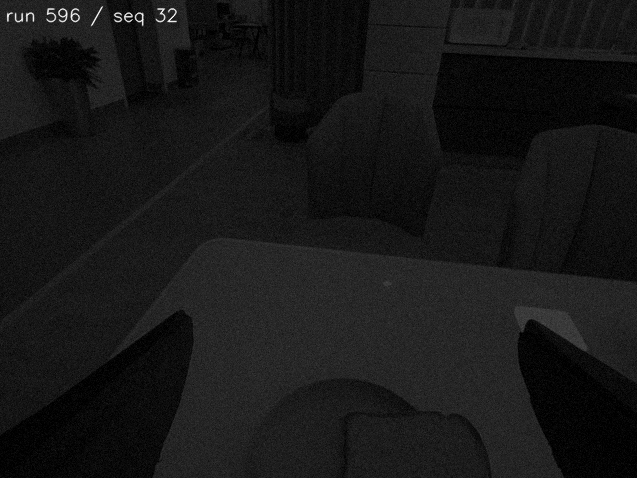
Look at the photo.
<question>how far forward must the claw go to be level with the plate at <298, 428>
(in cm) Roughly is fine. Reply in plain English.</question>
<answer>Estimated 21cm.</answer>
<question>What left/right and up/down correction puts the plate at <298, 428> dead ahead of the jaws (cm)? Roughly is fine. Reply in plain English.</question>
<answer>It needs 3cm left and 34cm down.</answer>
